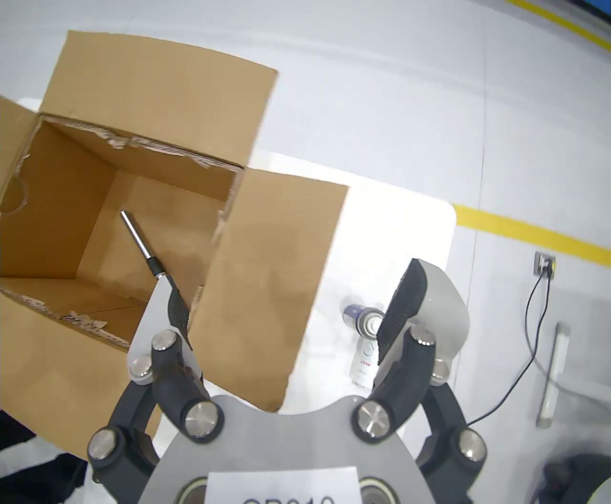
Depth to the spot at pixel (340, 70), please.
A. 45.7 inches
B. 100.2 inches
A. 45.7 inches
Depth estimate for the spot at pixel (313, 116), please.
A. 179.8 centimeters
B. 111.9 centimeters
B. 111.9 centimeters
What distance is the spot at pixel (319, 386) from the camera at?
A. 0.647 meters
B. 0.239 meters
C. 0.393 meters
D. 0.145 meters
C. 0.393 meters
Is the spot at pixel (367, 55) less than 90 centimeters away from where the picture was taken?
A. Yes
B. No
B. No
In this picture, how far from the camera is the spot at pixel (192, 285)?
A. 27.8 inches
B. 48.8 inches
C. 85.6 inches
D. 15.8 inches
D. 15.8 inches
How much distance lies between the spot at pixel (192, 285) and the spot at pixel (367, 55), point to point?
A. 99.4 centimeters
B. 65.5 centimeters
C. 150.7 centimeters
C. 150.7 centimeters
